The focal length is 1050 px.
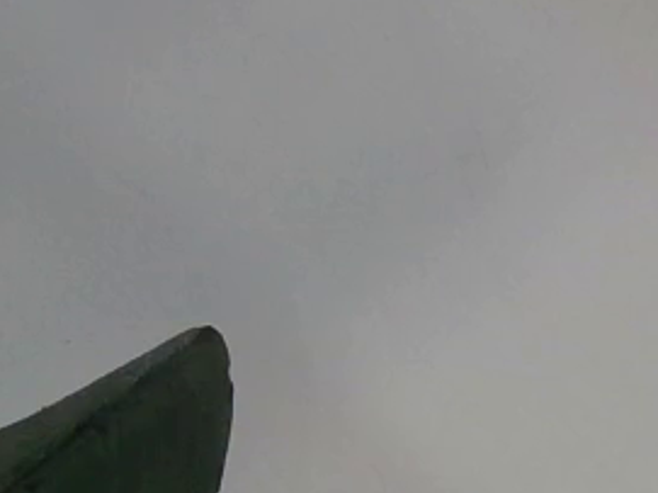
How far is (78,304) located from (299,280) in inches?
2.32

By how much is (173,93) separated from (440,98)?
0.068 meters

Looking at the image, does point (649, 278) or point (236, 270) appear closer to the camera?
point (649, 278)

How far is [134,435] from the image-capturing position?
122 mm

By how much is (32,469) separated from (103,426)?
13 millimetres

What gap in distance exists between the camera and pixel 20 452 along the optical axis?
0.106 metres

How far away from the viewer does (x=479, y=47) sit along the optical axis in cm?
25.7

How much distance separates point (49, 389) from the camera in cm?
29.6

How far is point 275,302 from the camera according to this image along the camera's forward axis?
10.90 inches

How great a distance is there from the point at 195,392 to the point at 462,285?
5.28 inches

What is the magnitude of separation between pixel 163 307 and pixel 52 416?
168 millimetres

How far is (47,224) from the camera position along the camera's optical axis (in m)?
0.291

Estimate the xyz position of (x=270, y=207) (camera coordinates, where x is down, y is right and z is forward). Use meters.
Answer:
(-0.010, -0.013, 0.275)

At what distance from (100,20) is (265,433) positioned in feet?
0.371

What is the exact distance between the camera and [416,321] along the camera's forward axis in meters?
0.268

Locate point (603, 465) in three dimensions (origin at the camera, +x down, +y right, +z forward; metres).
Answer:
(0.056, 0.070, 0.259)

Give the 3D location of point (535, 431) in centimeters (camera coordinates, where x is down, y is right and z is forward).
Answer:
(4.7, 5.3, 26.3)

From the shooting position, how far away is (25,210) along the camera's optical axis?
29.2 centimetres

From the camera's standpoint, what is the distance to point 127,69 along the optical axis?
28.1cm
